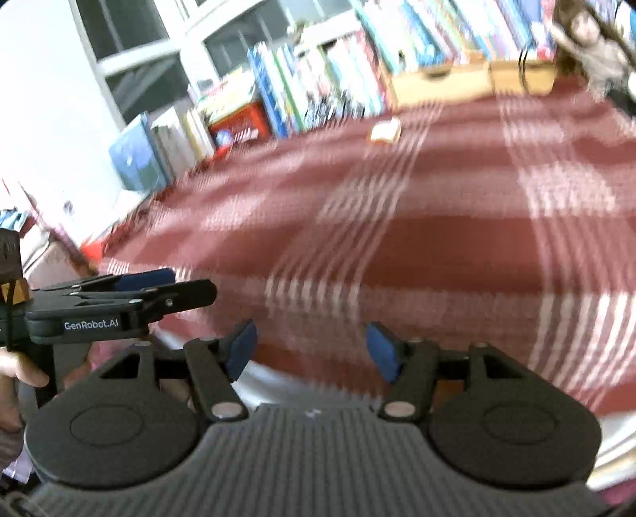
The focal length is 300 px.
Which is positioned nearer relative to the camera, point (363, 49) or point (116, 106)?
point (363, 49)

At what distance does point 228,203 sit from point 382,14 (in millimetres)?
605

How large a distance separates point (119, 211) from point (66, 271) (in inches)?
9.91

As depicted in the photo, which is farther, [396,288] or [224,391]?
[396,288]

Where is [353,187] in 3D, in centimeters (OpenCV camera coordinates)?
(4.4, -7.7, 33.1)

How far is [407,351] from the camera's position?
87mm

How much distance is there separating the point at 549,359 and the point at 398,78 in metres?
0.682

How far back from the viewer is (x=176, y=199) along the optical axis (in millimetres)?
610

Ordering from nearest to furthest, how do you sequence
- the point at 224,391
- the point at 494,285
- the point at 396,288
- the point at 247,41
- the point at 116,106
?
the point at 224,391, the point at 494,285, the point at 396,288, the point at 116,106, the point at 247,41

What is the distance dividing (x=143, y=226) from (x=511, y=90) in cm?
84.9

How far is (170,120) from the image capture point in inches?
29.73

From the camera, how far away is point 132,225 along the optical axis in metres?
0.547

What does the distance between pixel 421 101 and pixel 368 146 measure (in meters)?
0.295

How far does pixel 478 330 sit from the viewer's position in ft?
0.485

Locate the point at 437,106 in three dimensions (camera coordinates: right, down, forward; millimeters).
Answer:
(252, -306, 522)

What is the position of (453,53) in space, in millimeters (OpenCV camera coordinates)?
(335, -486, 537)

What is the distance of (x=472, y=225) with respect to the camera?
0.659ft

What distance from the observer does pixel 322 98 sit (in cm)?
73.7

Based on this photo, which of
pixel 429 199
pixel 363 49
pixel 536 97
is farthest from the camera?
pixel 363 49

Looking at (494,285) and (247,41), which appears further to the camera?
(247,41)

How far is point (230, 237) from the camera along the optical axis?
1.146 feet

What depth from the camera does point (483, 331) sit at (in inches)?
5.75

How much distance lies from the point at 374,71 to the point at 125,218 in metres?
0.679
